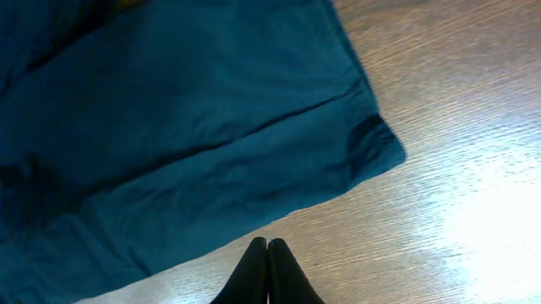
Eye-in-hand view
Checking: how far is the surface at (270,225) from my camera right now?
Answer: Around 248 mm.
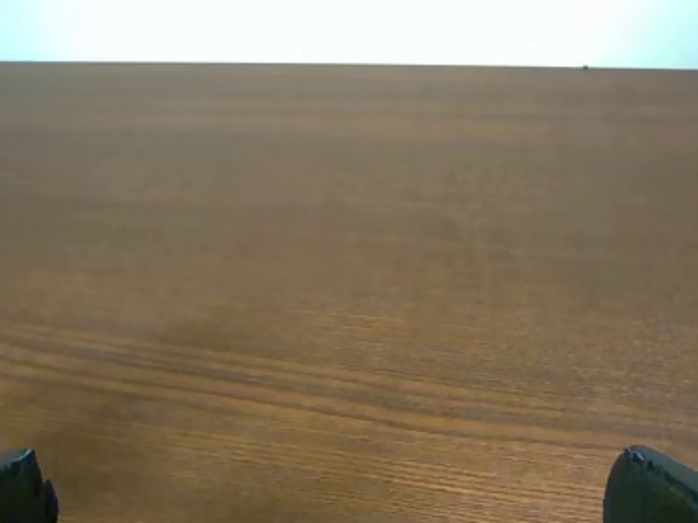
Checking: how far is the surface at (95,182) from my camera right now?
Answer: Around 453 mm.
